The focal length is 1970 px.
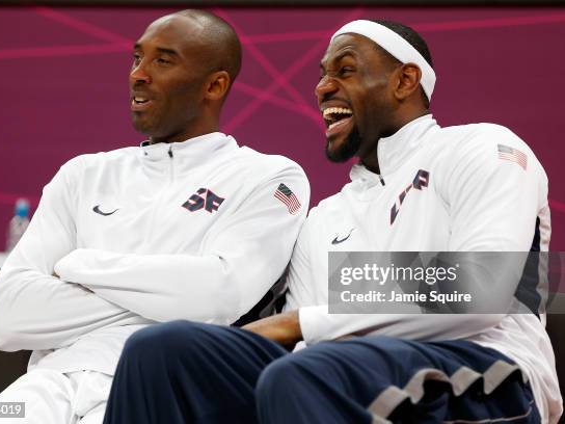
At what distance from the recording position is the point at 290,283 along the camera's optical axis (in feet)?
19.8

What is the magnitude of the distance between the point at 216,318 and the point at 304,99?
3.43 metres

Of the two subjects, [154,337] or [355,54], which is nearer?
[154,337]

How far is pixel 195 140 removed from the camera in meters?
6.28

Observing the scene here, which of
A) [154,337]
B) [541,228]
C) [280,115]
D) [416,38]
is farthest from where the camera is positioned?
[280,115]

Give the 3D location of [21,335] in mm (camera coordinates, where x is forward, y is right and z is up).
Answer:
(5609, -746, -351)

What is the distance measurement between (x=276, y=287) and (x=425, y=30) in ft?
9.37

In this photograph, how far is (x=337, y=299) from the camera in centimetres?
536

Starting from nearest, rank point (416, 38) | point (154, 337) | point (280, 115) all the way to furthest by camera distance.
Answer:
point (154, 337) < point (416, 38) < point (280, 115)

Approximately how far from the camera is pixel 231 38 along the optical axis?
6620 millimetres

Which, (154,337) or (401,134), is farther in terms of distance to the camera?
(401,134)

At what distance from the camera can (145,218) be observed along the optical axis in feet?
19.4

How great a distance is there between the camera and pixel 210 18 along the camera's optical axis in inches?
258

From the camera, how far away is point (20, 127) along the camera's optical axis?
900cm

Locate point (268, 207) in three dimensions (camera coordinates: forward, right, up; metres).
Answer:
(5.86, -0.04, 0.01)

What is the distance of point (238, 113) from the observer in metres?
8.84

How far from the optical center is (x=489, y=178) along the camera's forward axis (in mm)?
4909

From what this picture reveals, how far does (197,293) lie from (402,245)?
60cm

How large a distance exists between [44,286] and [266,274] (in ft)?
2.10

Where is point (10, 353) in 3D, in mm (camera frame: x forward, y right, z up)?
(6585, -910, -475)

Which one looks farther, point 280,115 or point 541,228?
point 280,115

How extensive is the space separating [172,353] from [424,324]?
679 millimetres

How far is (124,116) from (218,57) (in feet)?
8.18
